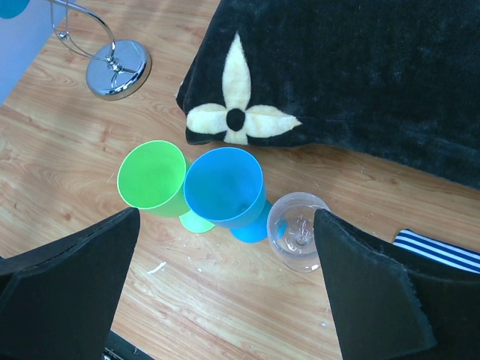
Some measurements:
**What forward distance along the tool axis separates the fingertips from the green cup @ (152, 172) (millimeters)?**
164

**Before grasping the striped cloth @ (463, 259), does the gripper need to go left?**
No

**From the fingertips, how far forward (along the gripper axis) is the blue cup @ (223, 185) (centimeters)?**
14.9

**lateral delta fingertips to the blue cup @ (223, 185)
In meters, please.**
0.011 left

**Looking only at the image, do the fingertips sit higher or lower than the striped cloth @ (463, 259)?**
Higher

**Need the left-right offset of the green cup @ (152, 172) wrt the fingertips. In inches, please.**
4.0 left

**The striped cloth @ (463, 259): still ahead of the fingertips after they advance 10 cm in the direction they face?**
No

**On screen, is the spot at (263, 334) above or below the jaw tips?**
Below

